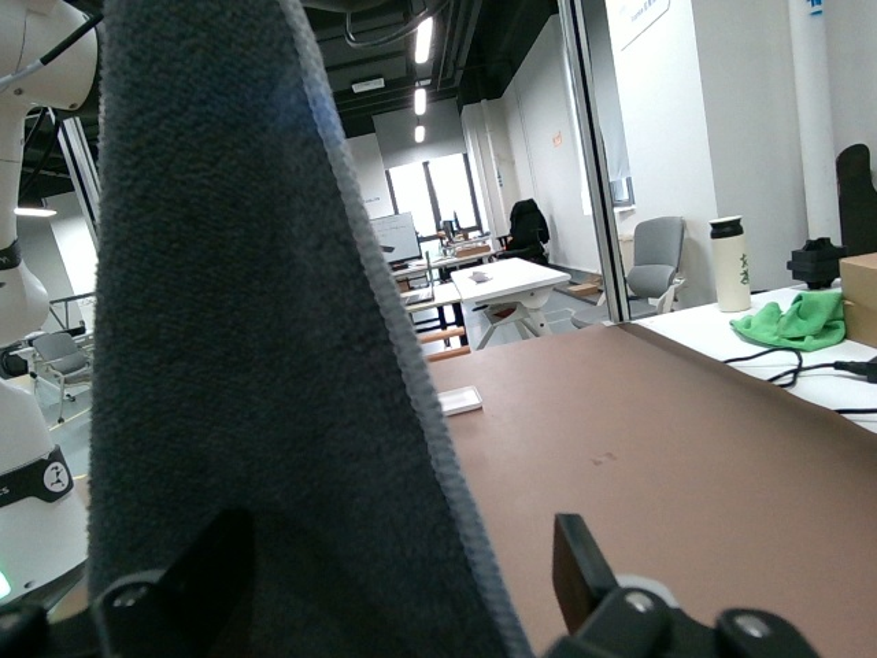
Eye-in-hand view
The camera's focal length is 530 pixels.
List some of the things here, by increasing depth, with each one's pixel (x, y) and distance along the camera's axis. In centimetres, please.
- green cloth: [814, 321]; 86.7 cm
- small white tray: [463, 399]; 95.0 cm
- white desk: [706, 329]; 109.3 cm
- white bottle: [726, 235]; 114.0 cm

